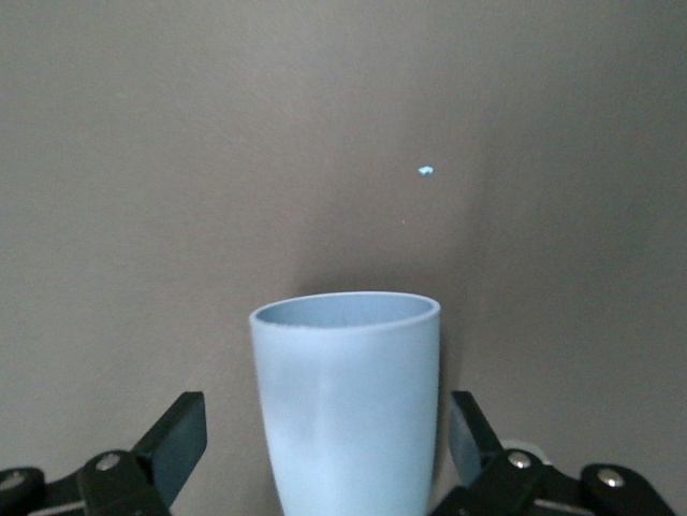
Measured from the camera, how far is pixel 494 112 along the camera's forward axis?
221 mm

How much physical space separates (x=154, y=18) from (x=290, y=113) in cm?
9.2

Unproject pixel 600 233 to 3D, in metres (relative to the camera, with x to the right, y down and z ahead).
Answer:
(0.134, -0.014, 0.218)

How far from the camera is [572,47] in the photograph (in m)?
0.221

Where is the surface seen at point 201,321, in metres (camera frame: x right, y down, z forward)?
(-0.077, 0.033, 0.220)

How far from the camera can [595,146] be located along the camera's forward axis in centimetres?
21.9

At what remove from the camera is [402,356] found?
0.171 m

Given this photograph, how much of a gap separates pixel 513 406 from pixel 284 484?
0.399ft

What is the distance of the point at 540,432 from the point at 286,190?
0.184m

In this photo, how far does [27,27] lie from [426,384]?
28.2 cm

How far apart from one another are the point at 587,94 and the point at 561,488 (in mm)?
203

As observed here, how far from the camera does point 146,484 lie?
92 mm

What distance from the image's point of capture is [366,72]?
0.729ft

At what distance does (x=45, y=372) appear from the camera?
22.0cm

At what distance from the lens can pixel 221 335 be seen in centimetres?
21.9

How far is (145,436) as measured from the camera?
0.388 feet

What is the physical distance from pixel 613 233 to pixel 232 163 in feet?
0.675

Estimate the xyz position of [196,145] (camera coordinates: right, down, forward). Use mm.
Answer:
(-80, -61, 223)
